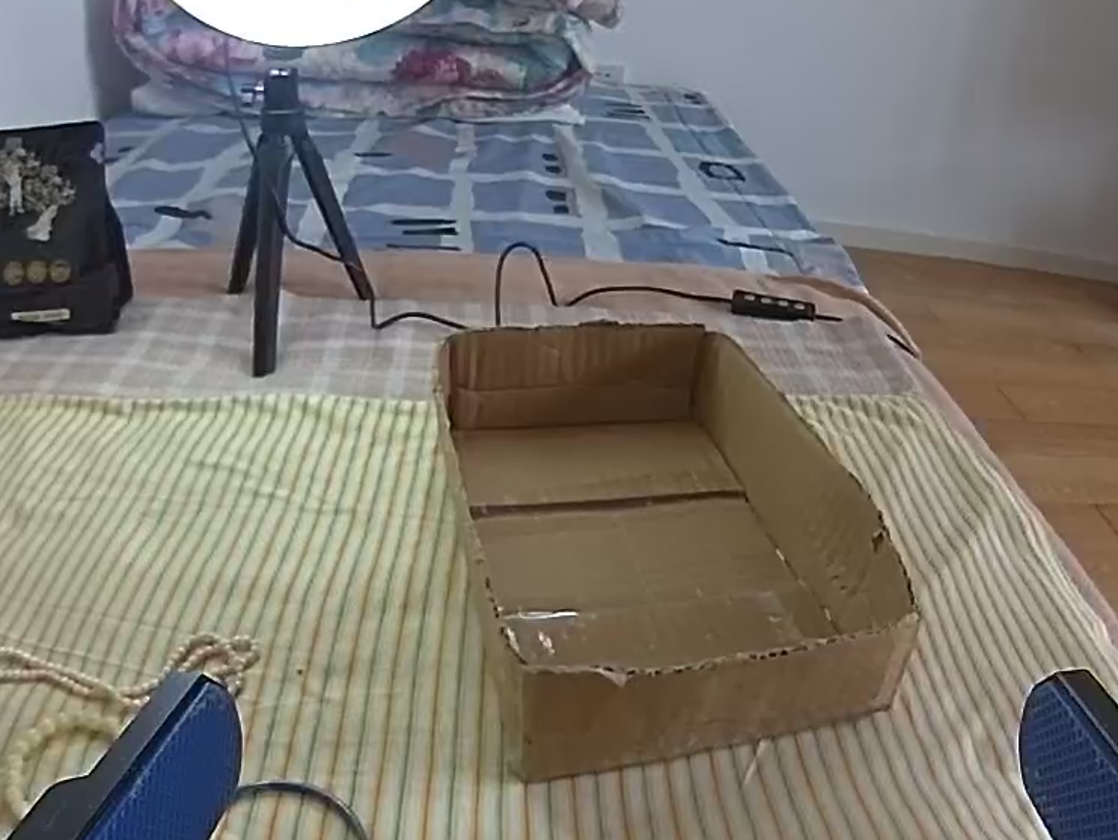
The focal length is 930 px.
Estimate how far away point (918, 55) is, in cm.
180.2
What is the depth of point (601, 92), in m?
1.639
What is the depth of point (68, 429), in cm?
48.8
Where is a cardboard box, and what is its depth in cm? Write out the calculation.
Location: (687, 573)
Opposite edges: (475, 563), (860, 487)
Size in pixels = sqrt((860 - 475)**2 + (563 - 487)**2) = 392 px
True size ~ 18.5 cm
Distance = focal length * true size / size in pixels = 930 * 18.5 / 392 = 43.9 cm
